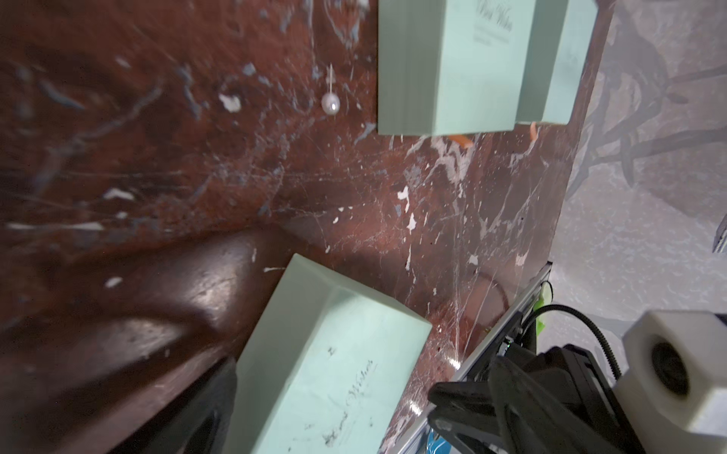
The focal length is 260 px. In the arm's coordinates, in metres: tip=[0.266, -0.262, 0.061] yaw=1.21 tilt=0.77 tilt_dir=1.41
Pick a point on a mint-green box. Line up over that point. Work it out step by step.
Mint-green box: at (453, 46)
Spot straight below the gripper: (340, 349)
Gap right in the picture: about 0.059 m
Gap up in the picture: about 0.110 m
Picture right, in the arm's axes = (cos(yaw), sin(yaw)) = (cos(1.21), sin(1.21)) = (0.353, 0.936)
Picture up, in the arm's axes = (-sin(yaw), cos(yaw)) = (-0.936, 0.353)
Move = gap right * picture right + gap up * picture up = 0.059 * (0.353, 0.936) + 0.110 * (-0.936, 0.353) = (-0.082, 0.094) m
Goal = tip + move = (0.266, -0.262) + (-0.082, 0.094) = (0.184, -0.168) m
Length of the move = sqrt((-0.082)^2 + 0.094^2) = 0.125 m
Lined up to begin with (within 0.02 m)? 0.125 >= 0.02, so no
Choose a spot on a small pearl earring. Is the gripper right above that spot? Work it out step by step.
Small pearl earring: at (329, 103)
Spot straight below the gripper: (340, 349)
Gap right in the picture: about 0.020 m (measured in the arm's xy plane; from this camera angle, the point appears left of the landing spot)
Gap up in the picture: about 0.090 m
Picture right, in the arm's axes = (cos(yaw), sin(yaw)) = (cos(1.21), sin(1.21)) = (0.353, 0.936)
Picture up, in the arm's axes = (-sin(yaw), cos(yaw)) = (-0.936, 0.353)
Move = gap right * picture right + gap up * picture up = 0.020 * (0.353, 0.936) + 0.090 * (-0.936, 0.353) = (-0.077, 0.050) m
Goal = tip + move = (0.266, -0.262) + (-0.077, 0.050) = (0.189, -0.212) m
Length of the move = sqrt((-0.077)^2 + 0.050^2) = 0.092 m
Lined up (within 0.02 m)? 0.092 >= 0.02, so no
